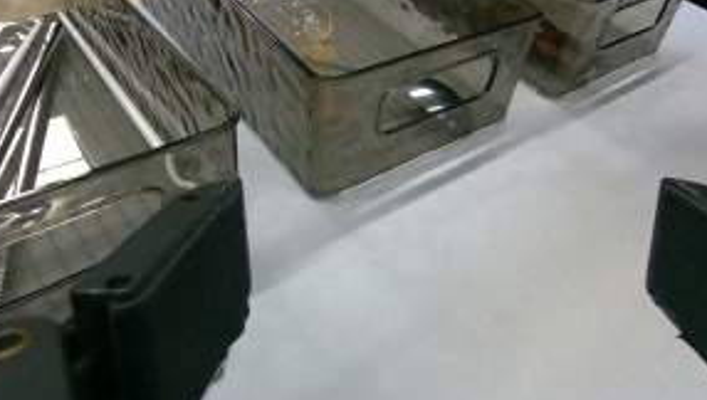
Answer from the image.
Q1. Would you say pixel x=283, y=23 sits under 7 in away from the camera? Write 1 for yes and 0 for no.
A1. 0

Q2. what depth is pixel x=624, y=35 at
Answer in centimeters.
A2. 37.4 cm.

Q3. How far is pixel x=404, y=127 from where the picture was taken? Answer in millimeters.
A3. 281 mm.

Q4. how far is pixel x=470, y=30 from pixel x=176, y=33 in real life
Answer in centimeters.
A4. 19.8 cm.

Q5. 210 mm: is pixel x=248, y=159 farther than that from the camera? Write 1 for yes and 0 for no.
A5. 1

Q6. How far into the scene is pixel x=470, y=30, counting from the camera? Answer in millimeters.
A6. 342 mm.

